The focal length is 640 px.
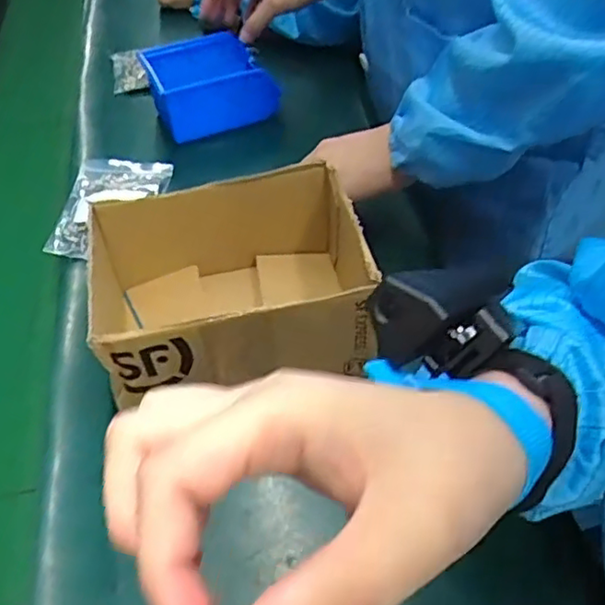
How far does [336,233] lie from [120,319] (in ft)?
0.701

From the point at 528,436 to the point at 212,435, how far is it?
0.355 feet

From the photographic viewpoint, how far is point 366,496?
16.7cm

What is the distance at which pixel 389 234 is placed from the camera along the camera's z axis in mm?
592

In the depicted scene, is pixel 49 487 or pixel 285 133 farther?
pixel 285 133

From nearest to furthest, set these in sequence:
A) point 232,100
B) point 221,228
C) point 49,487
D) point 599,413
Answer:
1. point 599,413
2. point 49,487
3. point 221,228
4. point 232,100

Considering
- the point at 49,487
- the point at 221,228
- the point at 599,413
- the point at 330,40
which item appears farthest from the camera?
the point at 330,40

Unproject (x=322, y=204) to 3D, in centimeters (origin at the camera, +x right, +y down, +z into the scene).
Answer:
(1.7, -8.4, 54.4)

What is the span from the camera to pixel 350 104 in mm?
761

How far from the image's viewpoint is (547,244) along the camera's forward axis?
1.941 feet

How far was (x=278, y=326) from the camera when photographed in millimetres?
433

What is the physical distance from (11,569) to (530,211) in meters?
0.484

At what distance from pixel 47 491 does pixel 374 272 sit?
27.2 centimetres

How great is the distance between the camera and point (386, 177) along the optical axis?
534 mm

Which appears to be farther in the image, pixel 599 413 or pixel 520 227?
pixel 520 227

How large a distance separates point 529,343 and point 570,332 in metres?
0.021

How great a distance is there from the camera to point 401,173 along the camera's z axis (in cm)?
51.7

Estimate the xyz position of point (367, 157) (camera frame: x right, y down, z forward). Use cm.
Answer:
(5.6, -12.4, 54.4)

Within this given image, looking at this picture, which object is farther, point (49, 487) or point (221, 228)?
point (221, 228)

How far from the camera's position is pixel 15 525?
436mm

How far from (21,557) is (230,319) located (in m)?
0.207

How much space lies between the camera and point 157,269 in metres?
0.561

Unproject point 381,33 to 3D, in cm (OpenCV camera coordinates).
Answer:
(6.9, -23.5, 55.5)
